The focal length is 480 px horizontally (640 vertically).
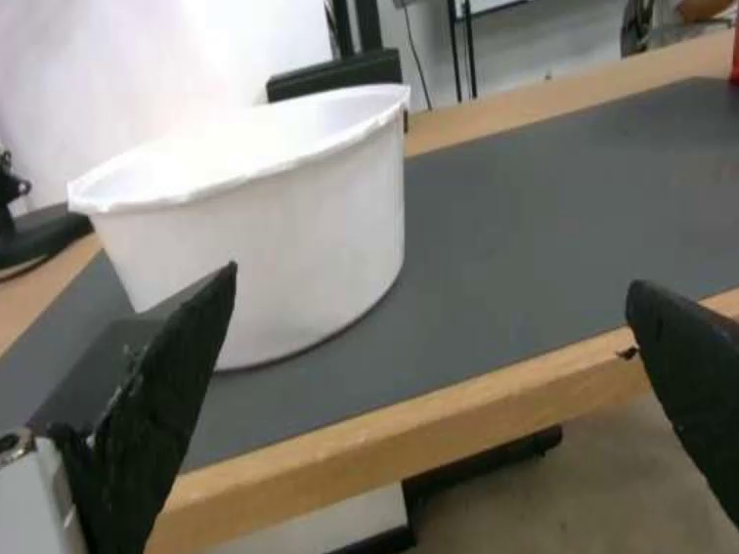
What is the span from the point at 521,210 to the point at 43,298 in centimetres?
47.0

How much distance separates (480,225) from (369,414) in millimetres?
193

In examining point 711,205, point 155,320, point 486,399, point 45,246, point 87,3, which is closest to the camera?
point 155,320

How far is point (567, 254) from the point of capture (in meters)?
0.33

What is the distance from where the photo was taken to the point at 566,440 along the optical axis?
1292 millimetres

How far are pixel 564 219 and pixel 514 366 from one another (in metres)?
0.16

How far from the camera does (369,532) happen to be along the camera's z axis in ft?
3.72

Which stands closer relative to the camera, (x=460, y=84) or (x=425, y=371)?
(x=425, y=371)

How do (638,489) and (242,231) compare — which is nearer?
(242,231)

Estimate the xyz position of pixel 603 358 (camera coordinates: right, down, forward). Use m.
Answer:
(0.126, 0.033, 0.250)

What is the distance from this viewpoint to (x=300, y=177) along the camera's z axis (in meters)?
0.26

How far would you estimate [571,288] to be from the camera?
29.8 centimetres

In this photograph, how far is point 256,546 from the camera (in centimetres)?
109.5

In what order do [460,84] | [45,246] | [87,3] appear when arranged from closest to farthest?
1. [45,246]
2. [87,3]
3. [460,84]

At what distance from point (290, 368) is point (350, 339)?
4.0 centimetres

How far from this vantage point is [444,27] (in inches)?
112.91

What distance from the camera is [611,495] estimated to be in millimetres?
1130

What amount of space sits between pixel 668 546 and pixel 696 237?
0.94 meters

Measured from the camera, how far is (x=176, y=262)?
27.1cm

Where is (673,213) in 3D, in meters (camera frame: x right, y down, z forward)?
(0.228, -0.036, 0.344)

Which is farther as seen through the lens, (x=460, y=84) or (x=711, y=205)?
(x=460, y=84)

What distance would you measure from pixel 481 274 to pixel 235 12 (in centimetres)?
62.1

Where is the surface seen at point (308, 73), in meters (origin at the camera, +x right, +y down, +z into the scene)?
(-0.089, -0.226, 0.714)
